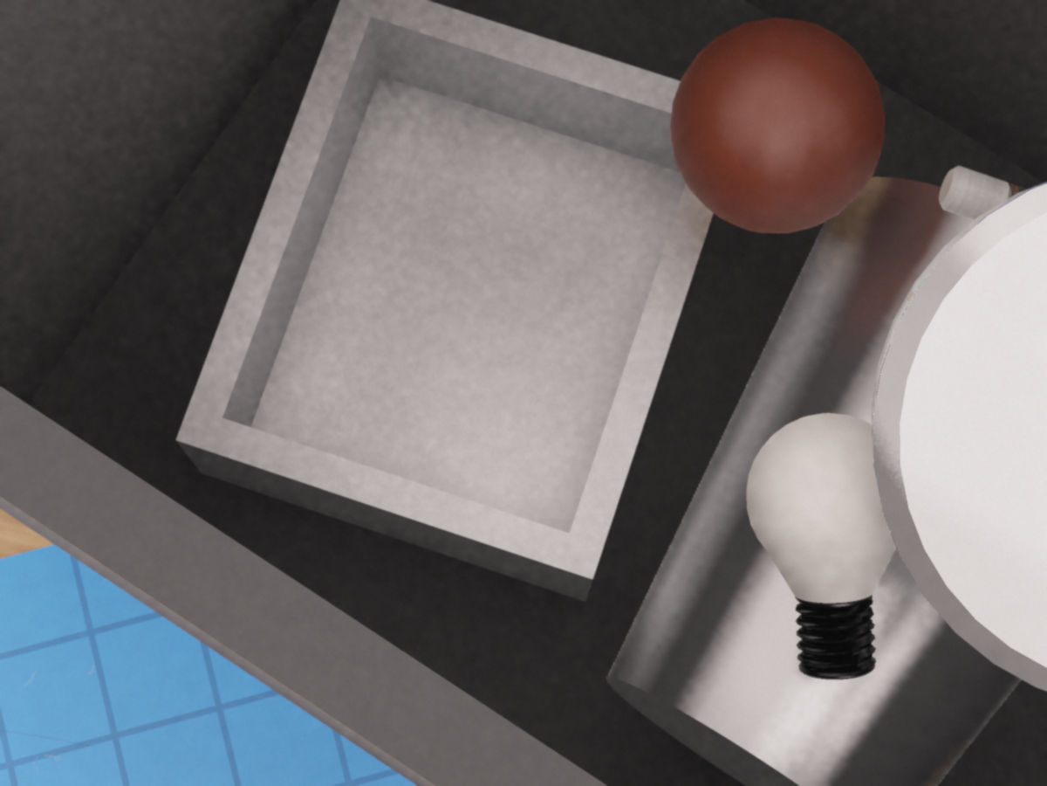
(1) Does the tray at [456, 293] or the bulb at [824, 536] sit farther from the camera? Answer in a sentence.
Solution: That's the tray.
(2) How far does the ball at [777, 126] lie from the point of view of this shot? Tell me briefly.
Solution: Depth: 399 millimetres.
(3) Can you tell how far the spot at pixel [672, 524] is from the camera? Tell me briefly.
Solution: Roughly 485 millimetres from the viewpoint.
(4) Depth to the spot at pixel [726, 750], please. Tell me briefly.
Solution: Somewhere near 422 millimetres.
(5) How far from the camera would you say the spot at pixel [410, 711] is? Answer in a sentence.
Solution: It's roughly 311 millimetres from the lens.
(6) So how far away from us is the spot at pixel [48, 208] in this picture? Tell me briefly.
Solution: About 431 millimetres from the camera.
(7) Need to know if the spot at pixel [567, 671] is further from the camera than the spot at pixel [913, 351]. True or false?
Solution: True.
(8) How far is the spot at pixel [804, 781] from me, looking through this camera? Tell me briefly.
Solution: Somewhere near 401 millimetres.
